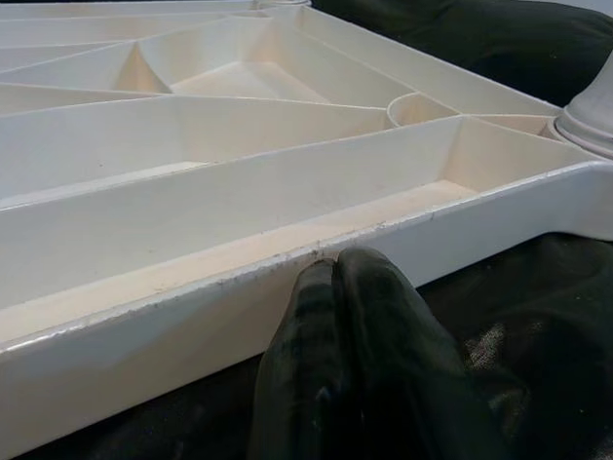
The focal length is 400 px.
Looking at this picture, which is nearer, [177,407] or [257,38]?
[177,407]

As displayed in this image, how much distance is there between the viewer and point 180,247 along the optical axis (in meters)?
0.130

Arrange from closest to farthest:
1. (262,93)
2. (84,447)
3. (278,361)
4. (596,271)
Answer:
(278,361) < (84,447) < (596,271) < (262,93)

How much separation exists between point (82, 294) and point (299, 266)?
0.069m

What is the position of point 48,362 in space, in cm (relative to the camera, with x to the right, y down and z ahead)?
(-4.6, 2.4, 7.1)

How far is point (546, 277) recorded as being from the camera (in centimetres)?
13.1

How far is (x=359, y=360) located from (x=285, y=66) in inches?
10.34

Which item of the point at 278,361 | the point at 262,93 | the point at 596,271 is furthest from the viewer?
the point at 262,93

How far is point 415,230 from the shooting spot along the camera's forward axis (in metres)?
0.107

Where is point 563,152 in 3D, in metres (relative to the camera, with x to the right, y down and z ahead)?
(0.093, -0.028, 0.142)

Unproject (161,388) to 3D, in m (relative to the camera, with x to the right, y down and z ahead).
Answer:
(-0.034, 0.037, 0.093)

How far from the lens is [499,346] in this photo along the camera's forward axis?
110 millimetres

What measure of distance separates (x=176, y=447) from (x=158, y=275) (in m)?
0.054

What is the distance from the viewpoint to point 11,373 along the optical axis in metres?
0.066

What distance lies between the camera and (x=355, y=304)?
69 millimetres

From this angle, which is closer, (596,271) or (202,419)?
(202,419)

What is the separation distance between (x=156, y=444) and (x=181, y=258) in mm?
59

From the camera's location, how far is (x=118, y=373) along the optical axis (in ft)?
0.270

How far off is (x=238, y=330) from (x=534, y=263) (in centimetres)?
10.7

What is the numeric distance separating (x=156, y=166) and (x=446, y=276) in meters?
0.126

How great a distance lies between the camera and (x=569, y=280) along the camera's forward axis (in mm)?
130

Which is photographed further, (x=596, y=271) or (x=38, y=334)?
(x=596, y=271)

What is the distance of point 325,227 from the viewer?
15.0cm
